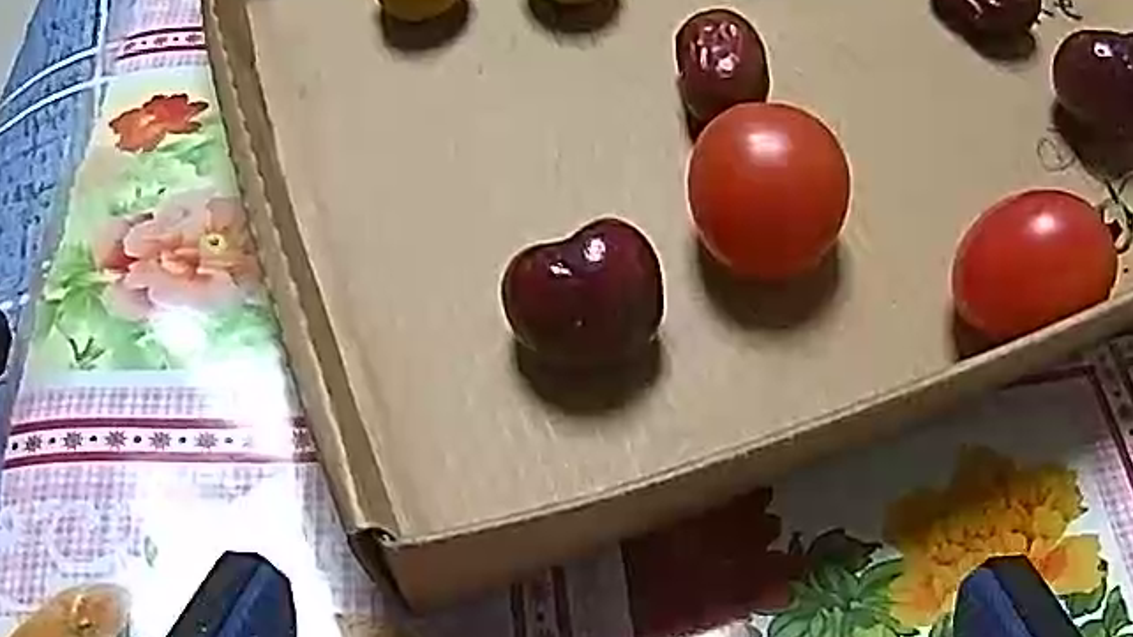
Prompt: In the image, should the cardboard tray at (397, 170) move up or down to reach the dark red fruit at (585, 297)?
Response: Down

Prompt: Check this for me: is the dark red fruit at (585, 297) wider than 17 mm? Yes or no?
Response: Yes

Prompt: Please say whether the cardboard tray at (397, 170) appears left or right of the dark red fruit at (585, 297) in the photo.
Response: Left

